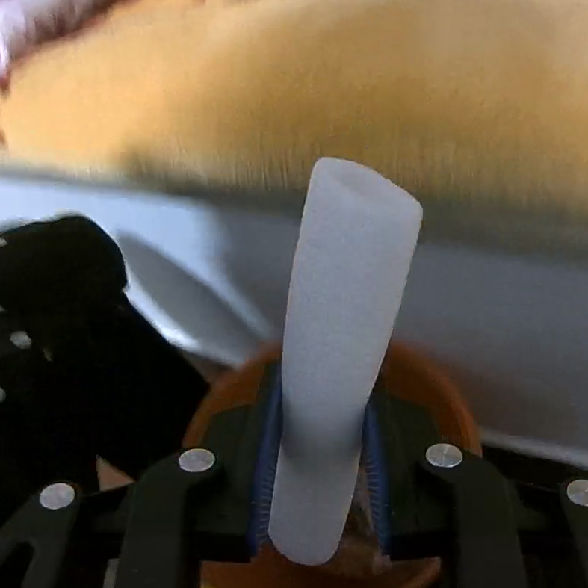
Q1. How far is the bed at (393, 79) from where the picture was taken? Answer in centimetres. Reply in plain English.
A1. Measured from the camera, the bed at (393, 79) is 18.3 centimetres away.

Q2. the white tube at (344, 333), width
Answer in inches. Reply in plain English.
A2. The white tube at (344, 333) has a width of 0.9 inches.

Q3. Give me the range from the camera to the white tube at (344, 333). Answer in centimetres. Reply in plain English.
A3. The camera is separated from the white tube at (344, 333) by 9.5 centimetres.

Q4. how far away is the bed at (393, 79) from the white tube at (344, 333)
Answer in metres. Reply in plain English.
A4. As the crow flies, the white tube at (344, 333) to the bed at (393, 79) is 0.130 metres.

